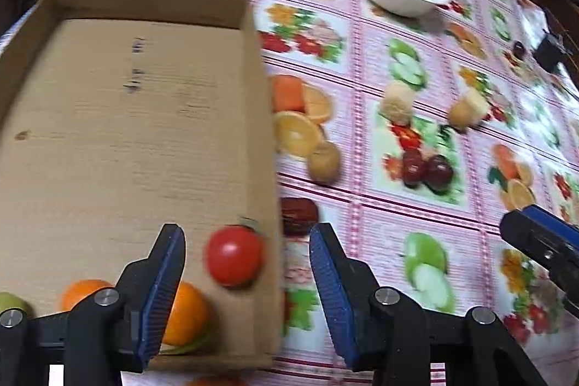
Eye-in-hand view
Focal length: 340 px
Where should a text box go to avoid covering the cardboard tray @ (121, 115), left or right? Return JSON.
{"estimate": "right"}
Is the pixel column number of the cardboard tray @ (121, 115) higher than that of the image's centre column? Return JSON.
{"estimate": "no"}
